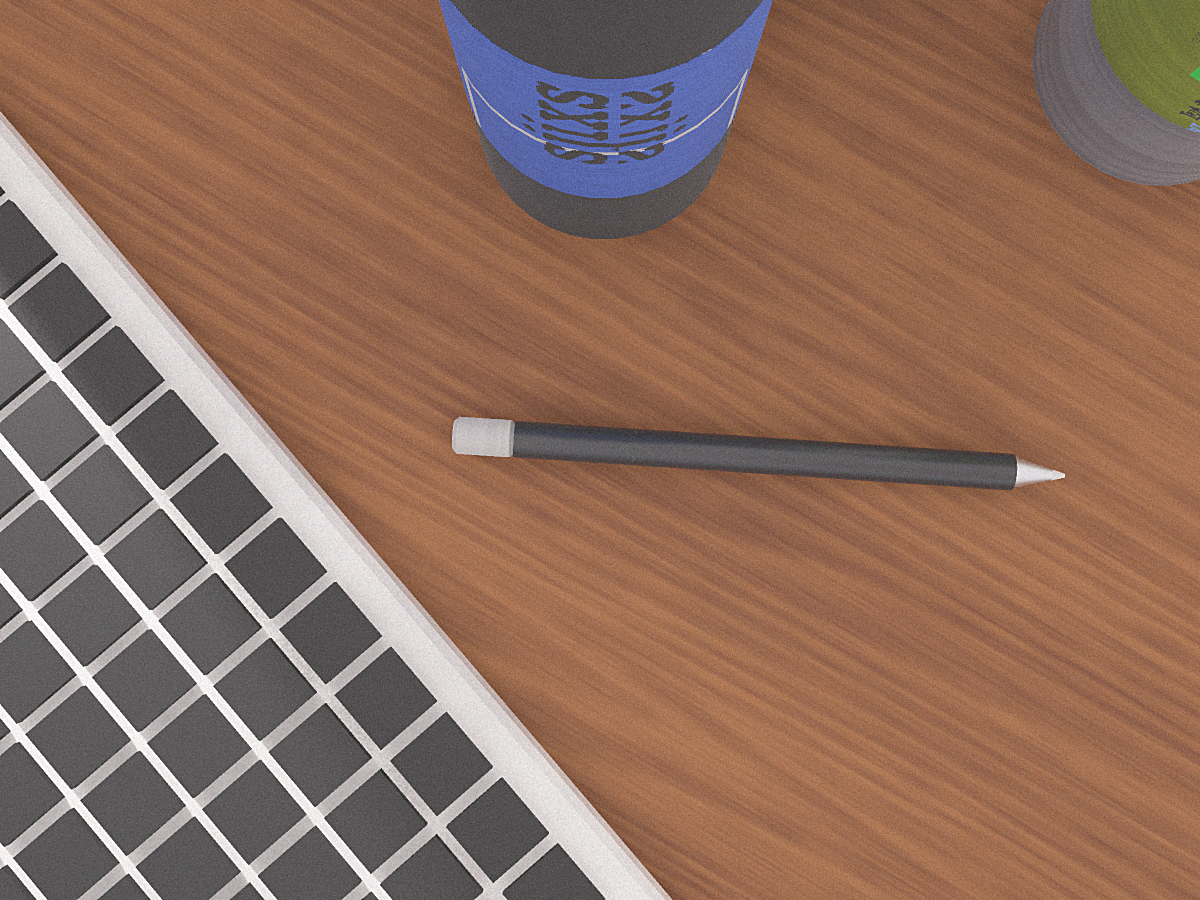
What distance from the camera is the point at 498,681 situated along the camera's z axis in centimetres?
32.7

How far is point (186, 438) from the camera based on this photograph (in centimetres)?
31.3

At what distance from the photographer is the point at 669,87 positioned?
0.228m

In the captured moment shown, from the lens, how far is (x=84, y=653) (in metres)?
0.310

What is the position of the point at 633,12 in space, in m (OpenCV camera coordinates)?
(0.005, -0.061, 0.194)

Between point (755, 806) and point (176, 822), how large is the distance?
5.14 inches

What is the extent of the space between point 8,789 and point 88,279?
11.5 cm

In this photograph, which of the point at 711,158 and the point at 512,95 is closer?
the point at 512,95

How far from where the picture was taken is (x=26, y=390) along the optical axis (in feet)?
1.040

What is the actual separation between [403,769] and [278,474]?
0.234 feet

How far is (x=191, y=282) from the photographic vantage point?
0.333m

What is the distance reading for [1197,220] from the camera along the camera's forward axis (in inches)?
13.15

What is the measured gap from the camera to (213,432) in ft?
1.038

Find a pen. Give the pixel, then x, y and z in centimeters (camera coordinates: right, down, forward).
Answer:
(746, 454), at (3.4, 0.1, 32.2)

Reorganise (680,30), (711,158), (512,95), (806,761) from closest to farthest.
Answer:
(680,30), (512,95), (711,158), (806,761)

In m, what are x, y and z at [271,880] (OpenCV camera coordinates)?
(-0.072, 0.094, 0.307)

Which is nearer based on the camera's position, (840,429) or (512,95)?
(512,95)

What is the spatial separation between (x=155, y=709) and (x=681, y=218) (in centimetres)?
16.4
